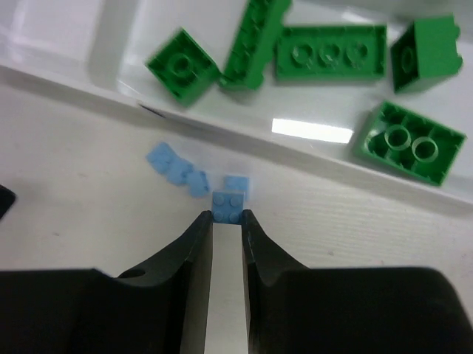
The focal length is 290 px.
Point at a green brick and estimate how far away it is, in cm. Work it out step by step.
Position in the image: (181, 64)
Endpoints: (163, 46), (204, 90)
Apparent size = sqrt((204 - 163)**2 + (90 - 46)**2) = 60 px
Physical size ~ 3.4 cm
Depth = focal length * physical size / apparent size = 290 * 3.4 / 60 = 16.4 cm
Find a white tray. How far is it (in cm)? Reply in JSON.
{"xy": [56, 35], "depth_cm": 20.8}
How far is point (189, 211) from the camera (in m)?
0.202
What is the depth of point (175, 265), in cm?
8.0
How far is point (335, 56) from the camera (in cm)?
17.6
